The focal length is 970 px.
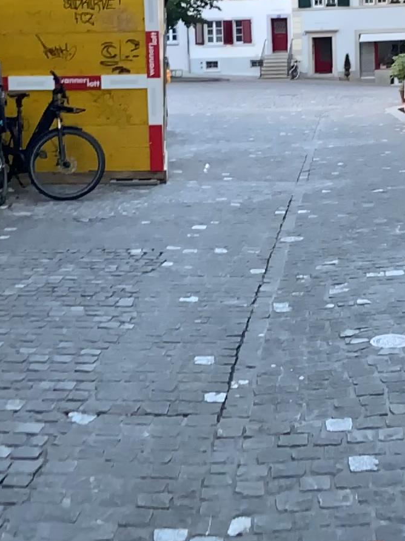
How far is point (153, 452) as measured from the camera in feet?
11.0

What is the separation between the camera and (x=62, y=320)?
4.96 metres

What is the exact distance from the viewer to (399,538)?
2.64 meters

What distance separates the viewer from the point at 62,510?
2.95 metres

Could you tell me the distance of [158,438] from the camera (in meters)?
3.46

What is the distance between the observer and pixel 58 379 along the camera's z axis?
4.09 m

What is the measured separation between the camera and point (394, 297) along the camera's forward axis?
500 centimetres

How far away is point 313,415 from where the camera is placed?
3.56 meters

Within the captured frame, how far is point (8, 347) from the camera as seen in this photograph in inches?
178
